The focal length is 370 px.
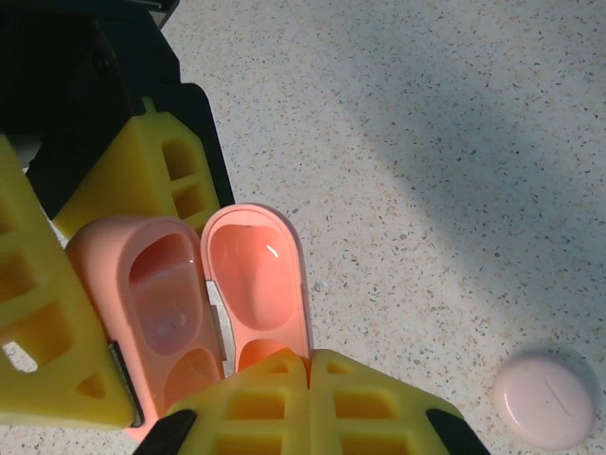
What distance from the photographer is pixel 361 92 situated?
31.8 centimetres

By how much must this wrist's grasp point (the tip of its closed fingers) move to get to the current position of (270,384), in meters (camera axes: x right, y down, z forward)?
(-0.008, -0.005, -0.021)

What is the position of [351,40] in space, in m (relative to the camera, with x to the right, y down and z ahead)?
(0.044, -0.176, 0.340)

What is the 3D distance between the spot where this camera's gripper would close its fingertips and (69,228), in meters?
0.08

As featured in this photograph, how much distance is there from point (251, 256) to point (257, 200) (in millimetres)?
229

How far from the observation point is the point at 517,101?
282mm

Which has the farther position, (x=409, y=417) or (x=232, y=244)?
(x=232, y=244)

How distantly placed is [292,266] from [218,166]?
0.136ft

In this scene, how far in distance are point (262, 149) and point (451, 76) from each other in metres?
0.17

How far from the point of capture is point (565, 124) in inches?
10.53

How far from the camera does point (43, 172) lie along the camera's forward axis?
0.343 ft

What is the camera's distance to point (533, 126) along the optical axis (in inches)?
10.73

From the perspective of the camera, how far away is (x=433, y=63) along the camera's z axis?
0.31 metres

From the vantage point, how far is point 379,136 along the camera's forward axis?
11.82 inches

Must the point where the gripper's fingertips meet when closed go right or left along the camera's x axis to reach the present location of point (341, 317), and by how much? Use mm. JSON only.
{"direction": "right", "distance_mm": 25}

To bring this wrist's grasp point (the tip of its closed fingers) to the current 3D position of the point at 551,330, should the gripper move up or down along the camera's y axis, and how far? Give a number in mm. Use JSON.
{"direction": "down", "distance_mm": 27}

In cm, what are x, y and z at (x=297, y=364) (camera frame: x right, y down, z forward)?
(-0.1, 2.9, 8.0)

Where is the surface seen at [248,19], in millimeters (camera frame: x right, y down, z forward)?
(-58, -220, 382)

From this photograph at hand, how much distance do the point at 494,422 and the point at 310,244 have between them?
6.46 inches

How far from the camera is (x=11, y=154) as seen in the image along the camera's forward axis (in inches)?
2.38

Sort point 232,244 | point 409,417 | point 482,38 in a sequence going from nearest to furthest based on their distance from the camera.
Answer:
point 409,417
point 232,244
point 482,38

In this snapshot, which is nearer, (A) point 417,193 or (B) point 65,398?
(B) point 65,398

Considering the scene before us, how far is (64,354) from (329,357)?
0.05m

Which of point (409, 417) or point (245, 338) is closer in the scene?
point (409, 417)

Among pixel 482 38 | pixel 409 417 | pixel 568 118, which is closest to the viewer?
pixel 409 417

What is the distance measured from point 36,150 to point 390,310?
0.22m

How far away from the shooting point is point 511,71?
29.1 centimetres
